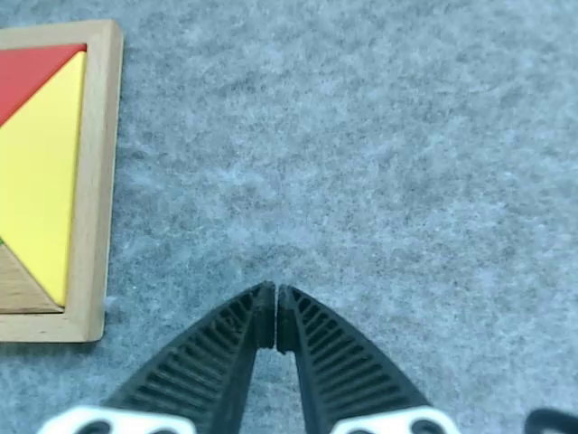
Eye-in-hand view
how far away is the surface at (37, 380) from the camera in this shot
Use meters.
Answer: Looks like 0.141 meters.
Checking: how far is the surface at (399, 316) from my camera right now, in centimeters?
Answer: It's roughly 13.4 centimeters from the lens.
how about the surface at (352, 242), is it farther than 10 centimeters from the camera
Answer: Yes
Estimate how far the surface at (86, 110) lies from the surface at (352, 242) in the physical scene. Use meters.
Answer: About 0.107 meters apart.
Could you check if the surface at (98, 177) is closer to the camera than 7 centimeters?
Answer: No
